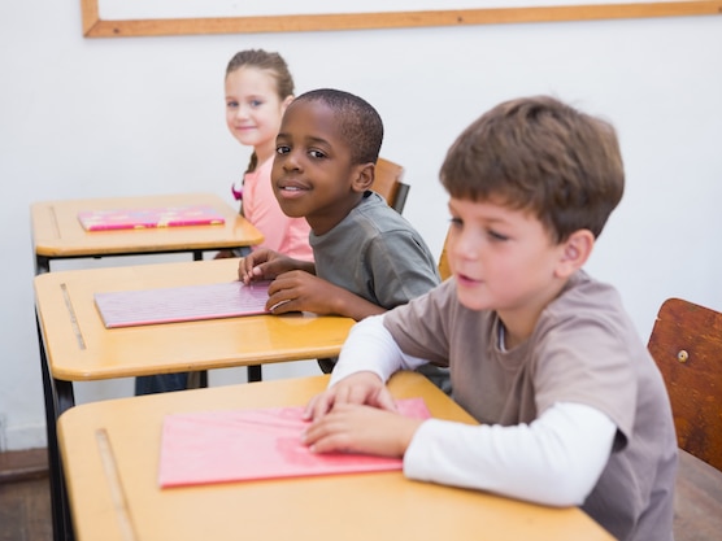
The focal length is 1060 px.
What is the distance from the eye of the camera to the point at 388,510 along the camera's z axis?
3.27ft

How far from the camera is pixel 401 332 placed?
142cm

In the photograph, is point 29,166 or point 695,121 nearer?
point 29,166

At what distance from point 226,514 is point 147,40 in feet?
7.62

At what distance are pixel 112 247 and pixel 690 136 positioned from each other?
7.43 ft

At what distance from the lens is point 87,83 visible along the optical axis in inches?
121

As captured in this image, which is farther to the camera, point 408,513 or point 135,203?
point 135,203

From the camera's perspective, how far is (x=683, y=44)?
144 inches

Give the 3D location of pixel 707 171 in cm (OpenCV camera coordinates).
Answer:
(124, -35, 378)

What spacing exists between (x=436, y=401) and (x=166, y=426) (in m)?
0.33

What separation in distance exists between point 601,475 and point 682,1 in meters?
2.81

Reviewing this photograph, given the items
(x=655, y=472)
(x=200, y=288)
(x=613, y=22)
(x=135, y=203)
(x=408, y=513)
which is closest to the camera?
(x=408, y=513)

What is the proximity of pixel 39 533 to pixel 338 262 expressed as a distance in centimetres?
132

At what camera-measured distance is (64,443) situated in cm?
119

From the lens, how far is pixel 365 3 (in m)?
3.25

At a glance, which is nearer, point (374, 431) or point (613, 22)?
point (374, 431)

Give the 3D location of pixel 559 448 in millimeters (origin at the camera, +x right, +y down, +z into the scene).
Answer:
(188, 169, 998)

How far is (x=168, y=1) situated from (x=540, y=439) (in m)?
2.38

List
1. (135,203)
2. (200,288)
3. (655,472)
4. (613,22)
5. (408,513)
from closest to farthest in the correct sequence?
(408,513)
(655,472)
(200,288)
(135,203)
(613,22)

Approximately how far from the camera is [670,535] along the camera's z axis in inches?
49.1

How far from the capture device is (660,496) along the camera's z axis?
122cm

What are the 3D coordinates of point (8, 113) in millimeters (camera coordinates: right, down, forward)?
(-1002, -447, 3013)

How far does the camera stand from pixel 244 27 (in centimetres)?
314
